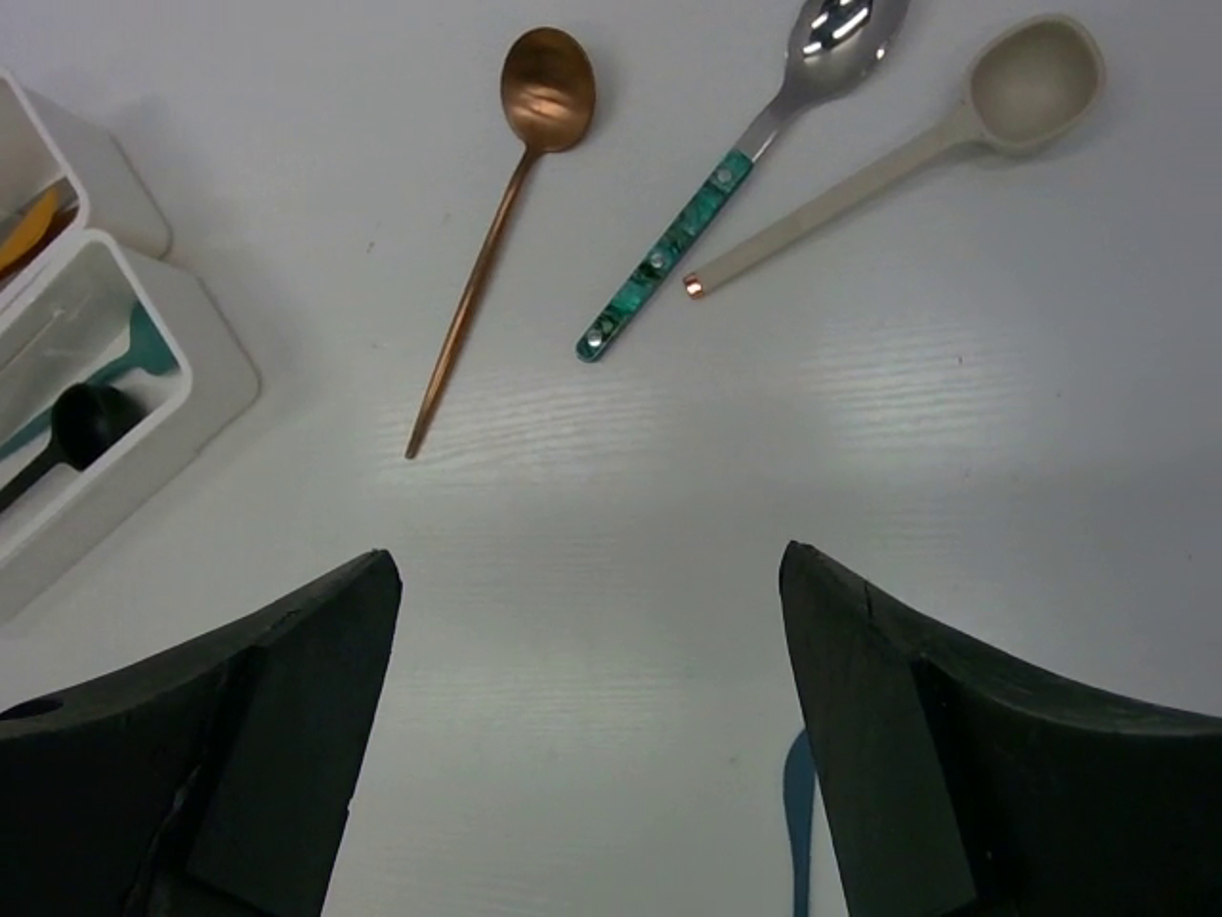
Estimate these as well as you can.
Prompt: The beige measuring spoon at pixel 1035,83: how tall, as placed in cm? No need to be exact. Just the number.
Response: 3

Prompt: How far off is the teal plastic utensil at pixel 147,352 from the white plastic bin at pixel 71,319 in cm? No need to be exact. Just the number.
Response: 4

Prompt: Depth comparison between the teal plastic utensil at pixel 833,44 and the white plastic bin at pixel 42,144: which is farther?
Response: white plastic bin

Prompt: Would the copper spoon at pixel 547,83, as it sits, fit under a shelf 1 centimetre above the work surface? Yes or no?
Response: no

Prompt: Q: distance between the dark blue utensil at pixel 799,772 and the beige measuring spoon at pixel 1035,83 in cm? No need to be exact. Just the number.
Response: 31

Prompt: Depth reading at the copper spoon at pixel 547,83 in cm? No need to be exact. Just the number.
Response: 34

